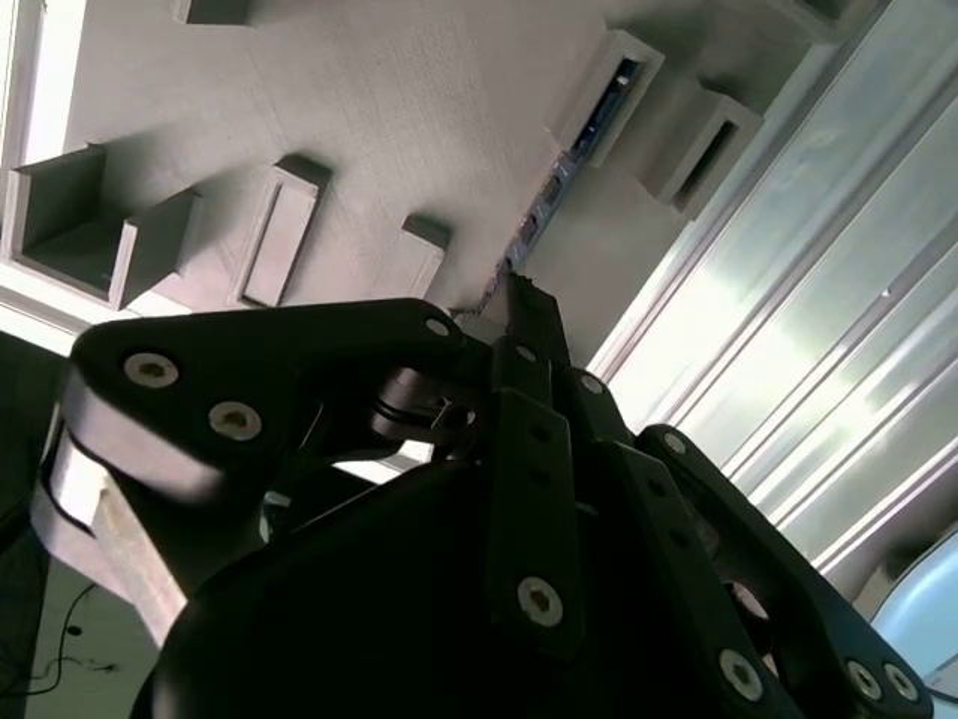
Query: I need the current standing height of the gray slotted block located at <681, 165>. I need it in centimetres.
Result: It's 2.7 cm tall.
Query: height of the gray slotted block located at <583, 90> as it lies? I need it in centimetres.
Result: It stands 2.7 cm high.
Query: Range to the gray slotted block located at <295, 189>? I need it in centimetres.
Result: The camera is 19.8 cm from the gray slotted block located at <295, 189>.
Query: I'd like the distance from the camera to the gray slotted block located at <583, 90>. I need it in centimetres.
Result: Roughly 17.5 cm from the viewpoint.
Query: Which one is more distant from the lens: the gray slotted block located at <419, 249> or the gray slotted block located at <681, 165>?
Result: The farther one is the gray slotted block located at <419, 249>.
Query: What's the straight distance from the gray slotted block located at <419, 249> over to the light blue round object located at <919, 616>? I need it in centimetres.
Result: Roughly 27.1 cm.
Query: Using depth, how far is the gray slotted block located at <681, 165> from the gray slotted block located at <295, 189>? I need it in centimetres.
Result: Estimated: 12.4 cm.
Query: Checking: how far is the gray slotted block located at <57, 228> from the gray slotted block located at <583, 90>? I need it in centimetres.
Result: Estimated: 17.8 cm.
